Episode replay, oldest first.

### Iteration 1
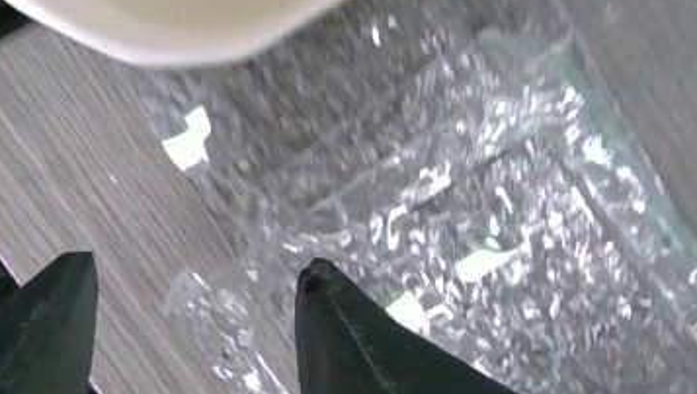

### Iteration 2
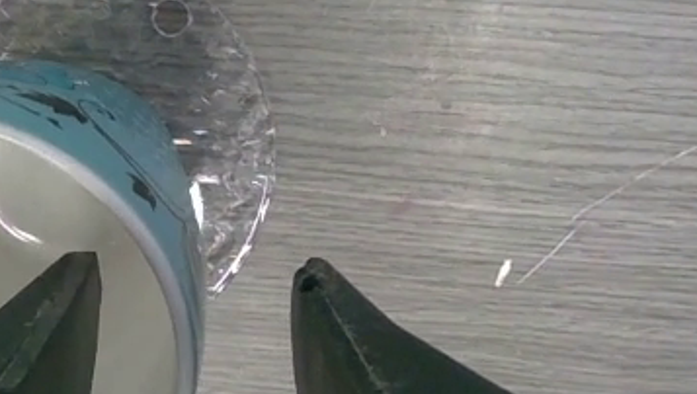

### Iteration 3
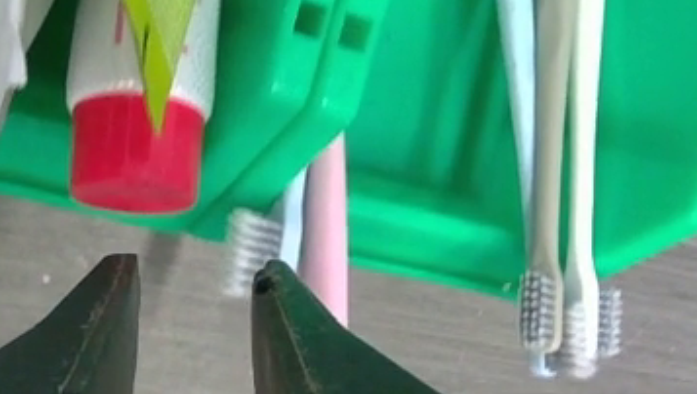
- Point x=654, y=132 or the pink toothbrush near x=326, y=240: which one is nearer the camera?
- the pink toothbrush near x=326, y=240
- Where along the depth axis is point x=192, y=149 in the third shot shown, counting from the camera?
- 6.6 inches
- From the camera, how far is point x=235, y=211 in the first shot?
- 10.2 inches
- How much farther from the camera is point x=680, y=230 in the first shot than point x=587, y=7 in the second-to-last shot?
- 1.5 inches
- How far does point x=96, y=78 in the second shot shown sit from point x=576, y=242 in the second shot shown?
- 5.5 inches
